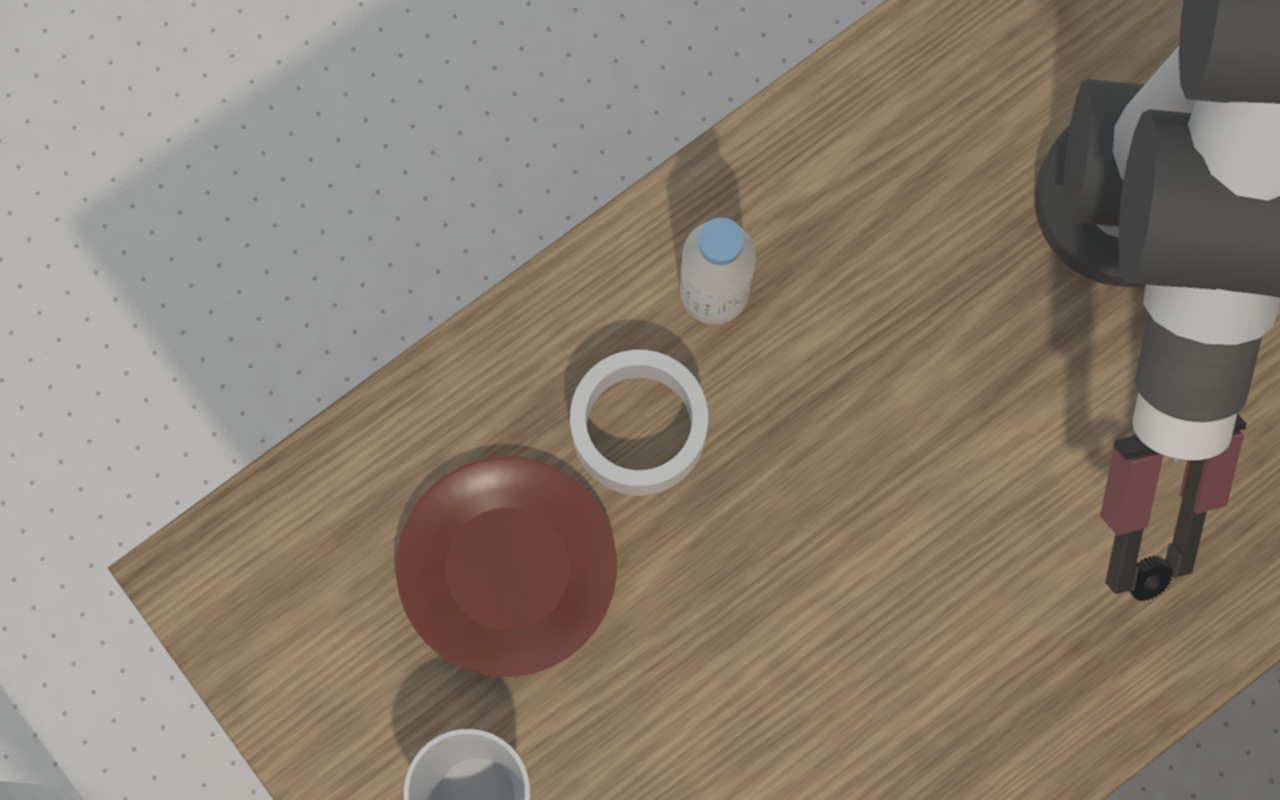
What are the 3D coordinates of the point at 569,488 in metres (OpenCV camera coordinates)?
(-0.051, 0.063, 1.712)

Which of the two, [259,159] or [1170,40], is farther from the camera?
[259,159]

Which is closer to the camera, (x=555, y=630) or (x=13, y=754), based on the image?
(x=555, y=630)

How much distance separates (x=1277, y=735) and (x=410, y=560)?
45.75 inches

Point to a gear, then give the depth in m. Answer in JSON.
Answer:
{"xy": [1155, 576], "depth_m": 1.536}

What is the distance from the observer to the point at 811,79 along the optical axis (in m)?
1.785

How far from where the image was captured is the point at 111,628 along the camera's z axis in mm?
2506

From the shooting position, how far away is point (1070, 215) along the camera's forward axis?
65.23 inches

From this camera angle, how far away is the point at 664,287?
175.7 cm

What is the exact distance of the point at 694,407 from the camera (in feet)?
5.550

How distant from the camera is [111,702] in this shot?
98.13 inches

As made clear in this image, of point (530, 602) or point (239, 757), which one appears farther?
point (239, 757)

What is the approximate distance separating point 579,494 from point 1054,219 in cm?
39.7

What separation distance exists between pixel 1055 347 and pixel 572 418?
36.0 cm

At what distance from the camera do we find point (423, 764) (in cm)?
161.1

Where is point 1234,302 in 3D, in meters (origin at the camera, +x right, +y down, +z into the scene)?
(0.337, -0.055, 1.355)

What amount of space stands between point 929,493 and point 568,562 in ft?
0.872

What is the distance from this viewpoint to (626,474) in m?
1.683
